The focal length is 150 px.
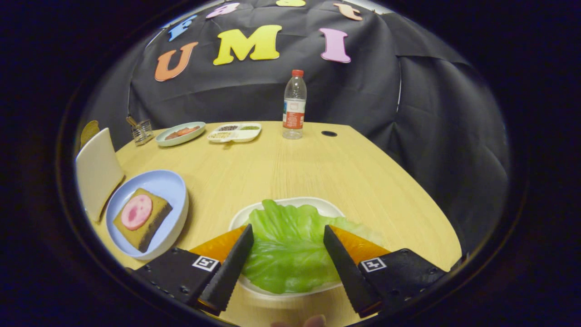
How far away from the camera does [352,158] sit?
1.163 ft

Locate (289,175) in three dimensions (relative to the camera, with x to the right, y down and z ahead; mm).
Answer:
(-10, 19, 282)

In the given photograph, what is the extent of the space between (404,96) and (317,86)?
1.692 ft

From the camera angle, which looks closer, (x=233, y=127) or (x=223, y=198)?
(x=223, y=198)

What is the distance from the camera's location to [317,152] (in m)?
0.377

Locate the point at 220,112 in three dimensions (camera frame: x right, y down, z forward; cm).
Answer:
(-39.5, -32.8, 65.5)

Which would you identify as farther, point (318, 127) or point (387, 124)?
point (387, 124)

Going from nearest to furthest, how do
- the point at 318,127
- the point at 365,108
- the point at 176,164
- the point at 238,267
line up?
the point at 238,267 < the point at 176,164 < the point at 318,127 < the point at 365,108

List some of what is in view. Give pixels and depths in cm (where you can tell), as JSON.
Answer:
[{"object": "divided white dish", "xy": [235, 132], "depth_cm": 43.1}, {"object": "wooden table", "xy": [308, 168], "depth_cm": 30.9}, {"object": "small green plate", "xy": [180, 135]}, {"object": "cream toaster", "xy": [97, 172]}, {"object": "small glass holder", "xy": [142, 131]}, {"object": "pale blue plate", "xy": [165, 181]}]

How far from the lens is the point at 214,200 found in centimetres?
19.9

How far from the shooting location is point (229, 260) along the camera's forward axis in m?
0.072

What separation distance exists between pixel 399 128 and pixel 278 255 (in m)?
0.910

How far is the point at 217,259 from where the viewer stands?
0.069 m

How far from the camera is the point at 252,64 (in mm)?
529

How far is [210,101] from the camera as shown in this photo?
0.604 meters

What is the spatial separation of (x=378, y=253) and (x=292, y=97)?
1.373 feet

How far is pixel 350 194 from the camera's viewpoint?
238 millimetres

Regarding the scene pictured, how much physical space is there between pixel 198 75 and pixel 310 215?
89.8cm
